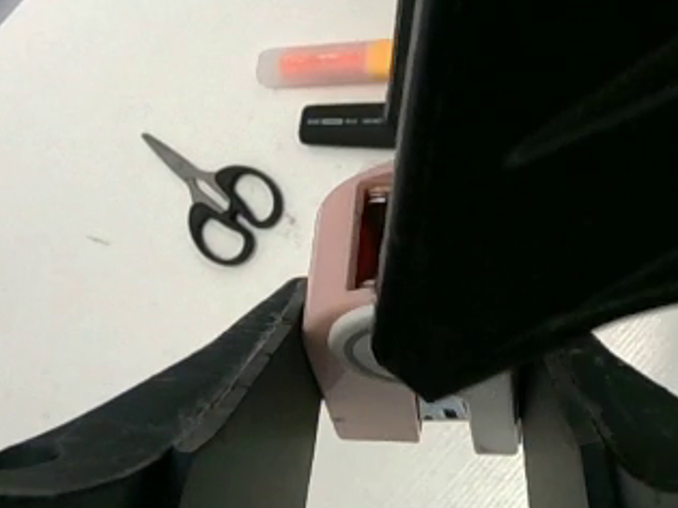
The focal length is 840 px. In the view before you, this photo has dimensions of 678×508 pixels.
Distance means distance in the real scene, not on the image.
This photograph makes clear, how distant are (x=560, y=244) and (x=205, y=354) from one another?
0.050m

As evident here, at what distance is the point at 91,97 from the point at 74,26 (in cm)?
5.9

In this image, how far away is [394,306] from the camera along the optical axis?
9.6 centimetres

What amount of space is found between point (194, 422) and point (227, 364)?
19mm

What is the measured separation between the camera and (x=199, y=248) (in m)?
0.515

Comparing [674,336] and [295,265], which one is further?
[295,265]

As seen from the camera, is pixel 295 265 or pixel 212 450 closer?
pixel 212 450

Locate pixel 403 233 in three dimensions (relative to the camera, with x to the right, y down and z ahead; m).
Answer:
(0.007, -0.002, 0.089)

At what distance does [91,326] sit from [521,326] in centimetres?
47.7

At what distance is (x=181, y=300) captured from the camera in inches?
20.28

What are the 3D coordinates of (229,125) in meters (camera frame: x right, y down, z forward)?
(-0.066, -0.079, 0.527)

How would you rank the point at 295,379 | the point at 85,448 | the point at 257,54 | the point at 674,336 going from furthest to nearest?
1. the point at 257,54
2. the point at 674,336
3. the point at 295,379
4. the point at 85,448

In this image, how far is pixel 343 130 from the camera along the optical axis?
18.84 inches

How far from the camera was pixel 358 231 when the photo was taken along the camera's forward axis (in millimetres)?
118

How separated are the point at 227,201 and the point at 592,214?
1.451ft

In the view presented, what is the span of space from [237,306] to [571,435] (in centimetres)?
42.2

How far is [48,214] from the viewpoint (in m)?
0.571

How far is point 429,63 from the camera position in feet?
0.249

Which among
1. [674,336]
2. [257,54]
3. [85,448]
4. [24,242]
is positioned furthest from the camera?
[24,242]

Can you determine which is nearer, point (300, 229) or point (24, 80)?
point (300, 229)

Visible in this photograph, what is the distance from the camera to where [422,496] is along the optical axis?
431mm

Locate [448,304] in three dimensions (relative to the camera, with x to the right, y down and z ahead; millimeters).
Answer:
(12, 6, 94)

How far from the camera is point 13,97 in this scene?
607 millimetres
